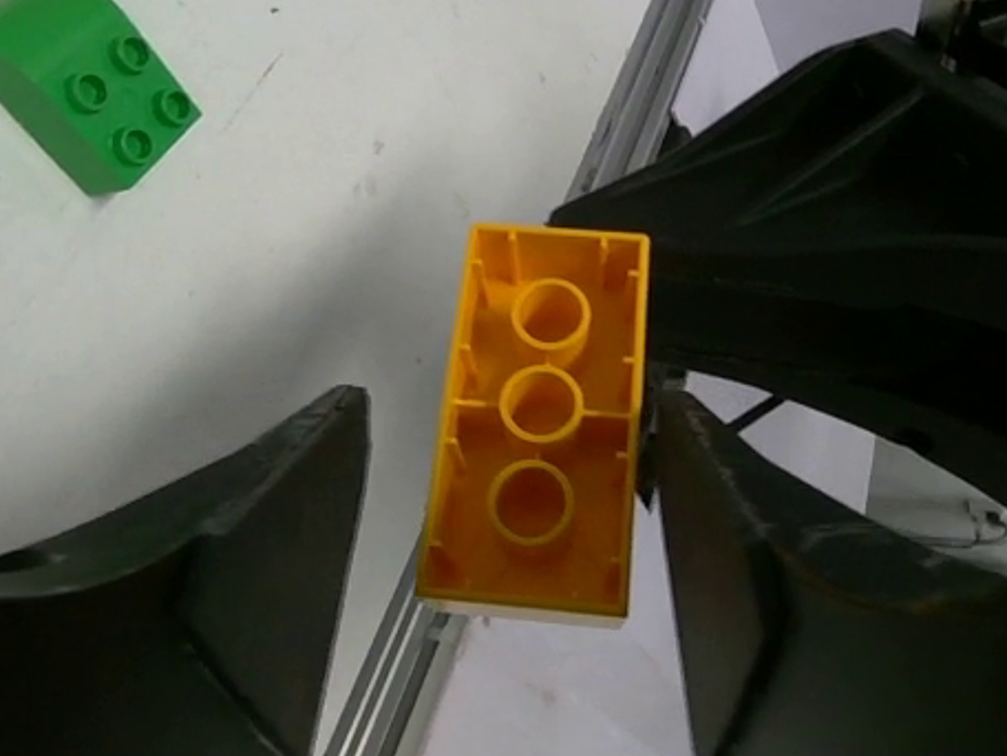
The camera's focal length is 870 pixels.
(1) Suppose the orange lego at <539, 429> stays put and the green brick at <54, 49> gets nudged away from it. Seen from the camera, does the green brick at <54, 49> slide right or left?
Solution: Left
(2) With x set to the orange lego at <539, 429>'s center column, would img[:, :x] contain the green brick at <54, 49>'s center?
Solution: Yes
